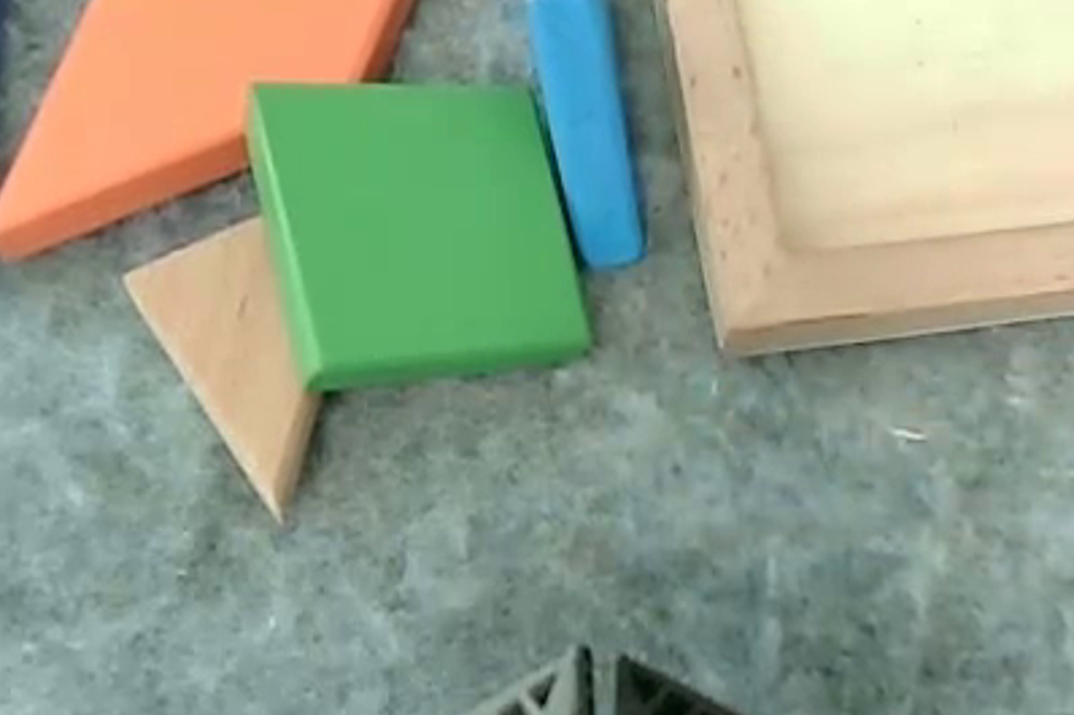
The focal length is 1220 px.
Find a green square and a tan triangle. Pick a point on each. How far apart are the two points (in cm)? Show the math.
Green square: at (406, 195), depth ≈ 15.2 cm
Tan triangle: at (209, 295), depth ≈ 15.3 cm
Gap in the image plane ≈ 2.7 cm
Depth gap = 15.3 − 15.2 = 0.1 cm
Distance = √(gap in the image plane² + depth gap²) = √(2.7² + 0.1²) = 2.7 cm
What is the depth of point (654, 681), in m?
0.126
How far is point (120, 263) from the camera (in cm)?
15.6
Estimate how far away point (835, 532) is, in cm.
16.0
